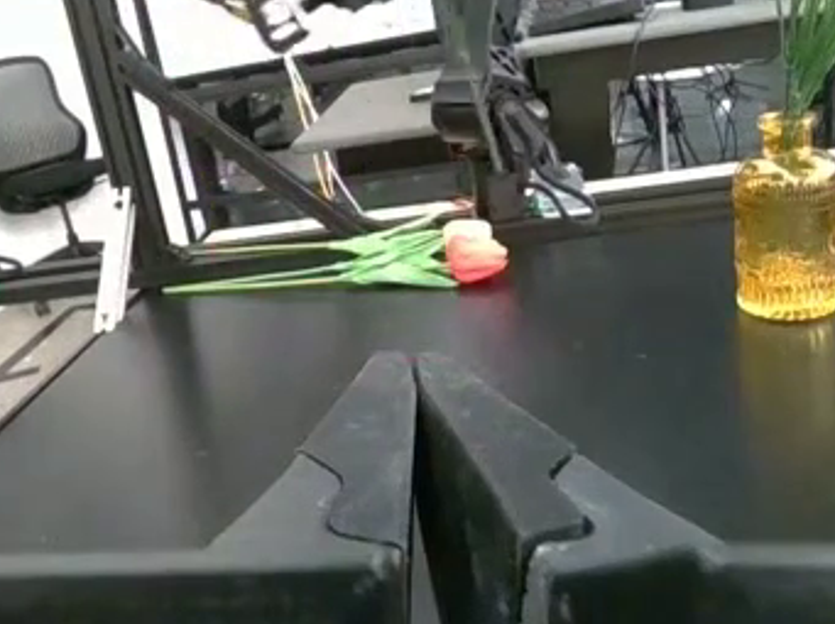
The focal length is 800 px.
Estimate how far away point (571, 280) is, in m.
0.648
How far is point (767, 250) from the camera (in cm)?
51.7
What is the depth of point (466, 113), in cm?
68.7
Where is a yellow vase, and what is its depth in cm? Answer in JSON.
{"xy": [787, 189], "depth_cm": 49.8}
